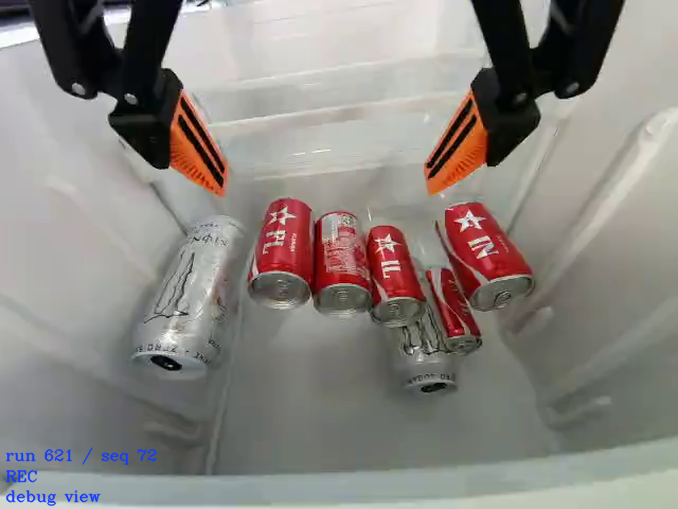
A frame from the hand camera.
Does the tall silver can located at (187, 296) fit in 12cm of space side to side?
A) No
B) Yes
B) Yes

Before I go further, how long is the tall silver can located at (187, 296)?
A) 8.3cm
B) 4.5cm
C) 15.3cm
C) 15.3cm

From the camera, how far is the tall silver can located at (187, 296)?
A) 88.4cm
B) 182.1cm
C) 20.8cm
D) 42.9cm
C) 20.8cm

